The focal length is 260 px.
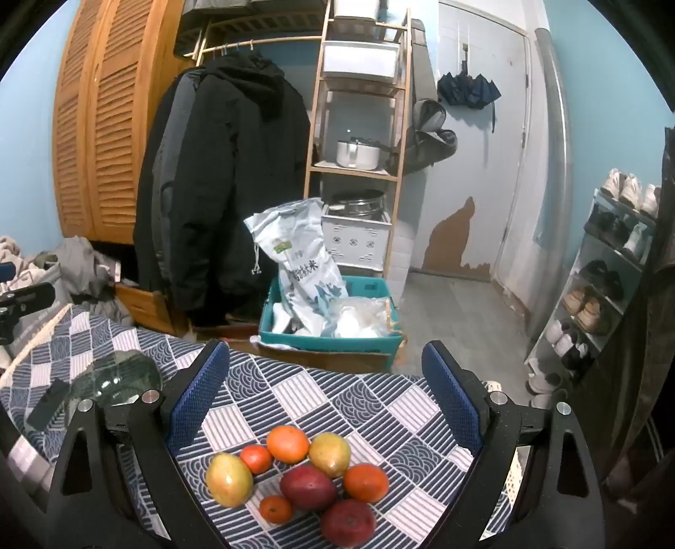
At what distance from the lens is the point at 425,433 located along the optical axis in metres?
0.369

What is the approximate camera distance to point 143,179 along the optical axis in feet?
1.974

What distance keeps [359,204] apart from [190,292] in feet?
2.034

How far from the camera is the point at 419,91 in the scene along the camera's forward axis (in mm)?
667

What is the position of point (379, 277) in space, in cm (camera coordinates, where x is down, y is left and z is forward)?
(1.4, -16.9, 82.9)

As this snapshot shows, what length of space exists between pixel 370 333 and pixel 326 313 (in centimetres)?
12.3

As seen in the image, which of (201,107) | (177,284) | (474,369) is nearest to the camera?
(201,107)

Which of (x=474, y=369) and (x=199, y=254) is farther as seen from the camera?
(x=474, y=369)

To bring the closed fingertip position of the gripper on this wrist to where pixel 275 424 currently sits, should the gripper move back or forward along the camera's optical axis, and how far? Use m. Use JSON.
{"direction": "forward", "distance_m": 0.247}

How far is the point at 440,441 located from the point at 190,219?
719 mm

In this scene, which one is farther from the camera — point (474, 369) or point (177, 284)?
point (474, 369)

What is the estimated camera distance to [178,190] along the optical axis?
569 mm

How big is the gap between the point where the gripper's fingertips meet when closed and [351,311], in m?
0.533

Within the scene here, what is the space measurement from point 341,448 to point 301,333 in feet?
1.216

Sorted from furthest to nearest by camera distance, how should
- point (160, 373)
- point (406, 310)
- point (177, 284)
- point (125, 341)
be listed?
1. point (406, 310)
2. point (177, 284)
3. point (125, 341)
4. point (160, 373)

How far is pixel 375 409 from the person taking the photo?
0.414m

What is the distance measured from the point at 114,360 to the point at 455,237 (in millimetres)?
1833

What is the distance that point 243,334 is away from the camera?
2.967 ft

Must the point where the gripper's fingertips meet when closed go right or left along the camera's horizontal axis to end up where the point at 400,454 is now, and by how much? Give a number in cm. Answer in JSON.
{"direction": "right", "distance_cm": 12.0}

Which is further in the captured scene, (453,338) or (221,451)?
(453,338)

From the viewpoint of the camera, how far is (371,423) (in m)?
0.392

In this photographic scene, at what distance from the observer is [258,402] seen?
40.7cm

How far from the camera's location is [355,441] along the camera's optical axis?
1.188 ft

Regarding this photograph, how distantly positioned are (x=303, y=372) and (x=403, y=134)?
717mm

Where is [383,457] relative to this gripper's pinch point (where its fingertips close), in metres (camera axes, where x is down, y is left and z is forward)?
(0.260, -0.091, 0.207)

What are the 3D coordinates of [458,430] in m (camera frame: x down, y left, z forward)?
(0.056, -0.047, 0.071)

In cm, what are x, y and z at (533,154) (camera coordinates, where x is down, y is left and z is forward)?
(-76.4, -133.7, 115.1)
